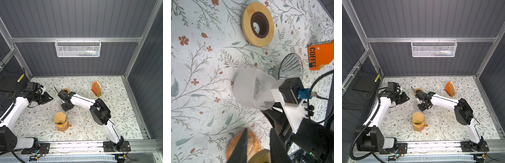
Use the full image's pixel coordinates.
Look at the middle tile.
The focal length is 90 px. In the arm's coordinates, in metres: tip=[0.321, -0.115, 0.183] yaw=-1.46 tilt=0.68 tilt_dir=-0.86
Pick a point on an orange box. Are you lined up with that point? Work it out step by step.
Orange box: at (324, 53)
Where the gripper would land, going straight down: (220, 96)
Error right in the image ≈ 0.403 m
Error up in the image ≈ 0.130 m
Image right, in the arm's axes = (cos(yaw), sin(yaw)) = (cos(-1.46), sin(-1.46)) = (0.111, -0.994)
Image up, in the arm's axes = (-sin(yaw), cos(yaw)) = (0.994, 0.111)
Move = error right × image right + error up × image up = 0.403 × (0.111, -0.994) + 0.130 × (0.994, 0.111) = (0.174, -0.386) m
Goal = tip + move = (0.321, -0.115) + (0.174, -0.386) = (0.495, -0.501) m
Length of the move = √(0.174² + (-0.386)²) = 0.423 m
Lined up (within 0.02 m)? 0.423 ≥ 0.02, so no
